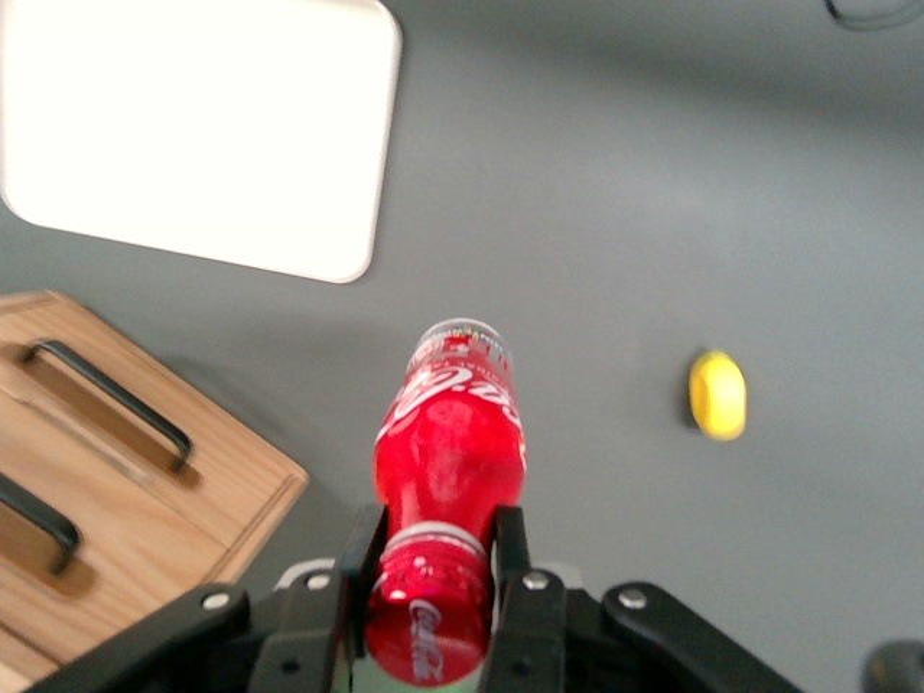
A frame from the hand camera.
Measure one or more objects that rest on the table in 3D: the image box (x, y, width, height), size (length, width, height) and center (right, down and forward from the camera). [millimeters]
1. yellow oval object: [689, 351, 57, 89], [84, 45, 50], [262, 48, 572] mm

